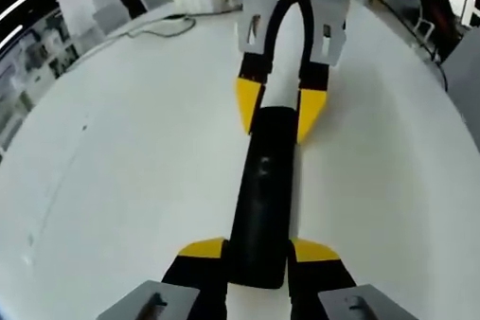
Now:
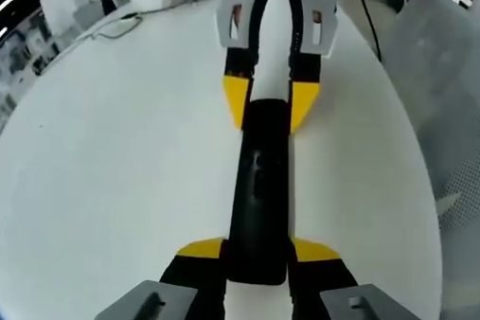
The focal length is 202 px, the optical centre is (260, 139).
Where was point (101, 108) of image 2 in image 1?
[192, 115]
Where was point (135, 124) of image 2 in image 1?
hidden
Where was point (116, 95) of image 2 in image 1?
[211, 101]
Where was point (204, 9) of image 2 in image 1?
hidden
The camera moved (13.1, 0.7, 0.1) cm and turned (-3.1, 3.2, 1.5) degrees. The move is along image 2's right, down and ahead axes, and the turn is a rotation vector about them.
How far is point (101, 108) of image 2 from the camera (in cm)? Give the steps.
In image 1: (192, 115)
Lens distortion: too large to triangulate
Depth by eye ≈ 21.4 cm
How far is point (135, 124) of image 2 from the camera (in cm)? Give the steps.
In image 1: hidden, so can't triangulate
Depth by eye ≈ 19.2 cm
